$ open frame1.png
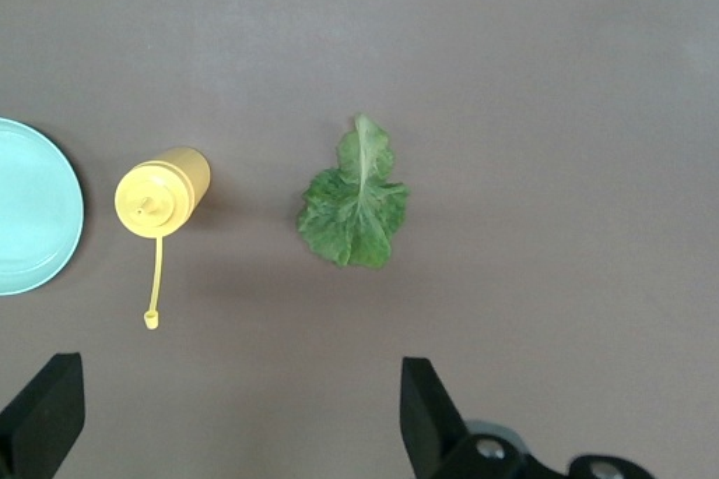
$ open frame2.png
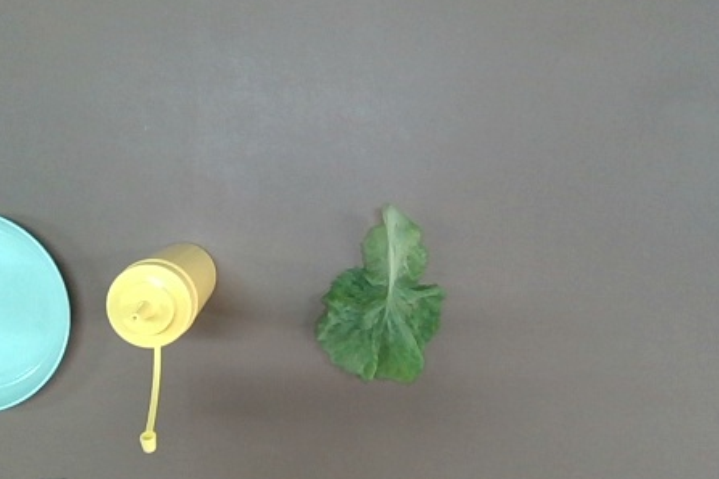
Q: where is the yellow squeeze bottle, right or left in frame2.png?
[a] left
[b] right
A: [a]
